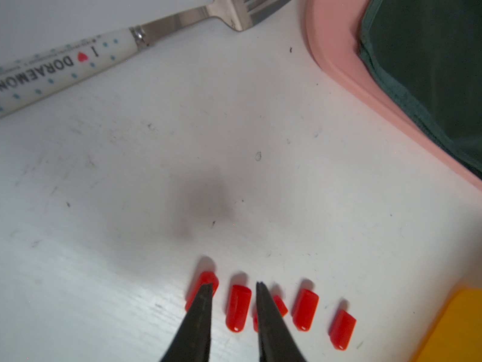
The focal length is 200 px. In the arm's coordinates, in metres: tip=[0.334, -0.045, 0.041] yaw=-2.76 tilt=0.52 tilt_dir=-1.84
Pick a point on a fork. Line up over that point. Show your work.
Fork: at (15, 79)
Where the gripper would land: (218, 263)
Error right in the picture: about -0.086 m
Error up in the picture: about 0.088 m
Picture right, in the arm's axes = (cos(yaw), sin(yaw)) = (cos(-2.76), sin(-2.76)) = (-0.928, -0.372)
Picture up, in the arm's axes = (-sin(yaw), cos(yaw)) = (0.372, -0.928)
Move = error right * picture right + error up * picture up = -0.086 * (-0.928, -0.372) + 0.088 * (0.372, -0.928) = (0.113, -0.050) m
Target = tip + move = (0.334, -0.045) + (0.113, -0.050) = (0.447, -0.095) m
Distance to move = sqrt(0.113^2 + (-0.050)^2) = 0.124 m
Lined up before the move (within 0.02 m)? 0.124 >= 0.02, so no
